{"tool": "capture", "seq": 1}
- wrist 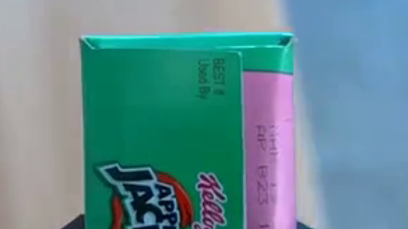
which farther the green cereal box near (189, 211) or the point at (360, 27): the point at (360, 27)
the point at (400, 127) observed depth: 5.5ft
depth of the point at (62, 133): 1.3ft
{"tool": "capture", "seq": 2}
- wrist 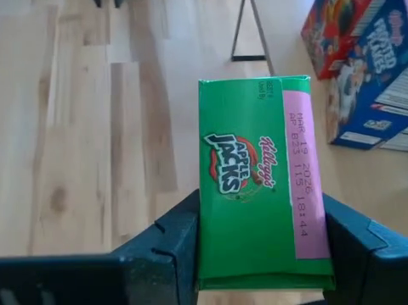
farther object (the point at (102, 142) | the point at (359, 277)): the point at (102, 142)
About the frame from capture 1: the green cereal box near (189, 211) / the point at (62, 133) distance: 1.1ft
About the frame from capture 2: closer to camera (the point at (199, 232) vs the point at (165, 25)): the point at (199, 232)
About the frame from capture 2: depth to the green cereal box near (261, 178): 0.3ft
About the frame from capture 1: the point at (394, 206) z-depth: 5.3ft
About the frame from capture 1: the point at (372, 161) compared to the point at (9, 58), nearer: the point at (9, 58)
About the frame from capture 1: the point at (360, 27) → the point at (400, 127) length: 1.2ft
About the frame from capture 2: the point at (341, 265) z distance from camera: 0.2ft
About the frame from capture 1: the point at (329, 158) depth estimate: 5.1ft
